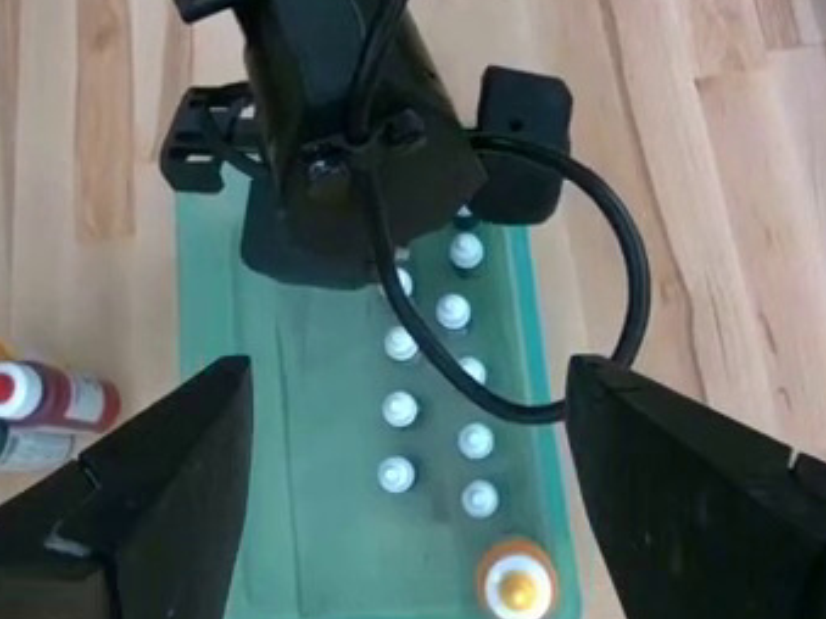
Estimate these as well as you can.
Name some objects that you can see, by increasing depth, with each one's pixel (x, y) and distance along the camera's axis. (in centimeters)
1. small white cap: [478, 498]; 38.7 cm
2. small white cap: [476, 442]; 39.3 cm
3. small white cap: [395, 473]; 40.0 cm
4. small white cap: [400, 408]; 40.4 cm
5. small white cap: [454, 313]; 41.3 cm
6. small white cap: [400, 347]; 41.4 cm

